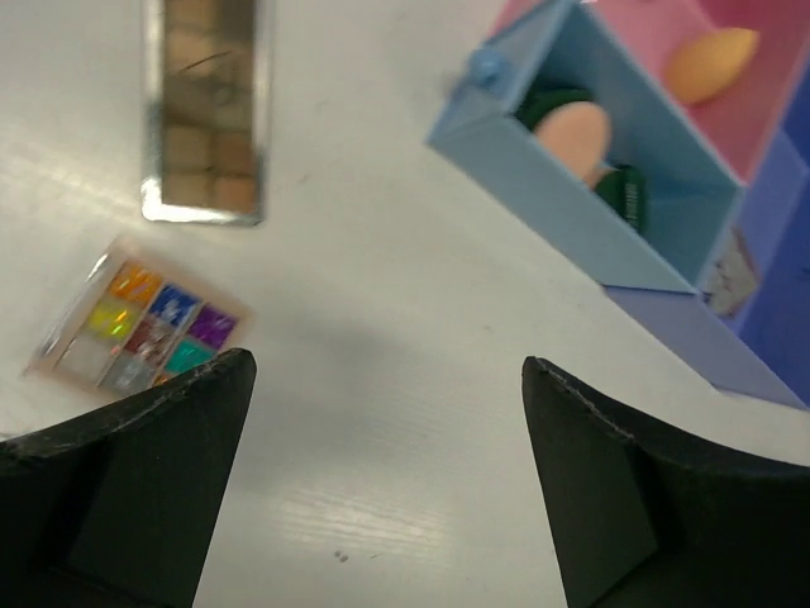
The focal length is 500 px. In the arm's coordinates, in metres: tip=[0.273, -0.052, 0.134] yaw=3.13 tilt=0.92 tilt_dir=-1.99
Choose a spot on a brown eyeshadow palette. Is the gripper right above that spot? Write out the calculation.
Brown eyeshadow palette: at (204, 88)
Where the gripper would land: (286, 326)
Error right in the image ≈ -0.039 m
Error up in the image ≈ 0.112 m
Image right, in the arm's axes = (cos(yaw), sin(yaw)) = (cos(3.13), sin(3.13)) = (-1.000, 0.012)
Image up, in the arm's axes = (-sin(yaw), cos(yaw)) = (-0.012, -1.000)
Move = error right × image right + error up × image up = -0.039 × (-1.000, 0.012) + 0.112 × (-0.012, -1.000) = (0.038, -0.112) m
Goal = tip + move = (0.273, -0.052) + (0.038, -0.112) = (0.311, -0.164) m
Distance to move = √(0.038² + (-0.112)²) = 0.118 m
Lined up (within 0.02 m)? 0.118 ≥ 0.02, so no
